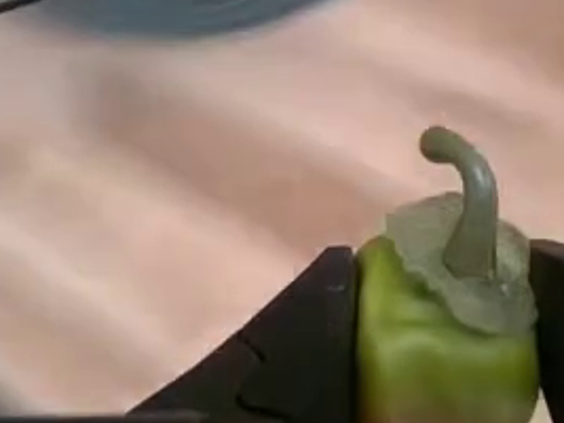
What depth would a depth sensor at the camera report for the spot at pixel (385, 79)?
20 centimetres

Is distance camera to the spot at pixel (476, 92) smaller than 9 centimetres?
No

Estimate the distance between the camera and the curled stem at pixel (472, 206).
10 centimetres

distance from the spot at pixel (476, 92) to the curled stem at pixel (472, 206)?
10 centimetres

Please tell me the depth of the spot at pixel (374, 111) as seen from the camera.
21 centimetres

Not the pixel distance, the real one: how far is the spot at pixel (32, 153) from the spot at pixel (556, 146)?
22 centimetres

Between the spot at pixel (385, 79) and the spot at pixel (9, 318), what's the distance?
25 centimetres

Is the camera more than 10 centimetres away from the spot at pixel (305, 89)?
Yes

